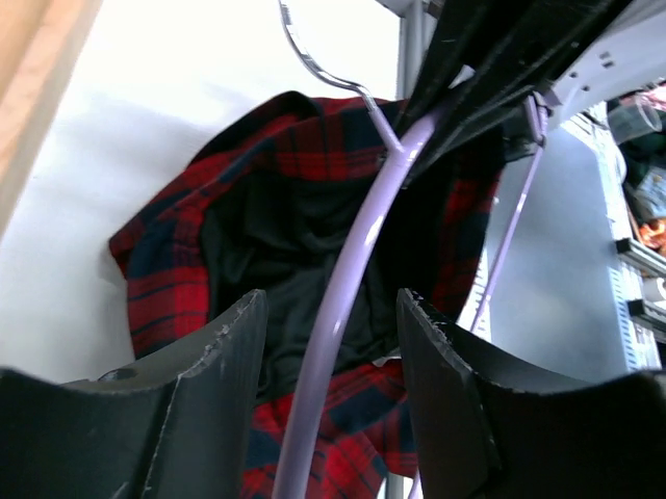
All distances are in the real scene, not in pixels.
**Calculate the distance from the spot at (124, 83) to the spot at (303, 208).**
Approximately 200mm.

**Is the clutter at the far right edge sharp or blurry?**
a bit blurry

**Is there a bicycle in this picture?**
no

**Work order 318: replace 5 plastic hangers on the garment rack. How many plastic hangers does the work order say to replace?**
5 hangers

**The spot at (168, 280) is how far from the camera?**
247mm.

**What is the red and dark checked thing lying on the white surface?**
plaid fabric

